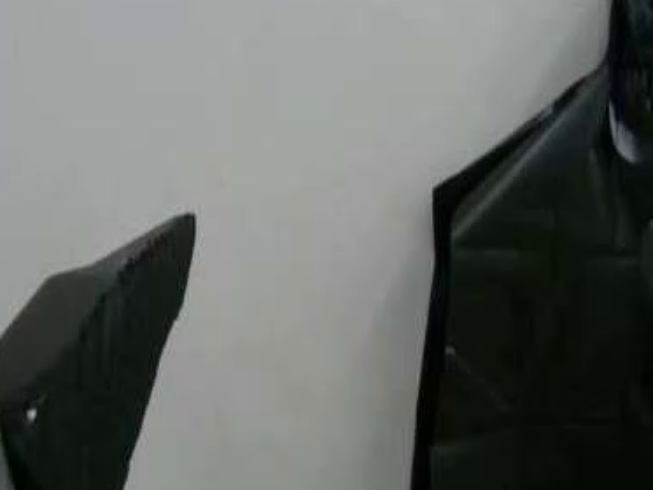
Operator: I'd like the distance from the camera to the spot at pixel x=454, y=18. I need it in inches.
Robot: 17.2 inches
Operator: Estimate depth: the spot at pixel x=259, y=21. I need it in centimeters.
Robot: 42.4 centimeters
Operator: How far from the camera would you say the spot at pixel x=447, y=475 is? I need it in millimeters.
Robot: 458 millimeters
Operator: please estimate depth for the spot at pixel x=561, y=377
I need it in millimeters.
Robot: 464 millimeters
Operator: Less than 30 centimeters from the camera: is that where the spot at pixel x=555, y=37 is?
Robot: no
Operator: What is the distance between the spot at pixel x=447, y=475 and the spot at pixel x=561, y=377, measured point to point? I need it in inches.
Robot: 4.5 inches
